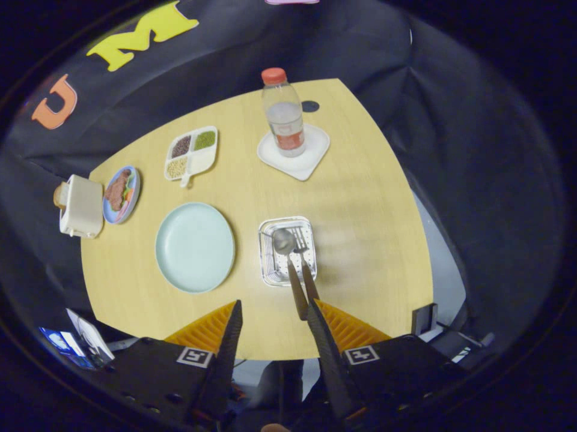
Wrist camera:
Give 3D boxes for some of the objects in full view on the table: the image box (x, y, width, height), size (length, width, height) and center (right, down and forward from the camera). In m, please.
- light blue plate: [156, 202, 79, 91], [0.214, 0.193, 0.016], [-0.200, 0.077, 0.361] m

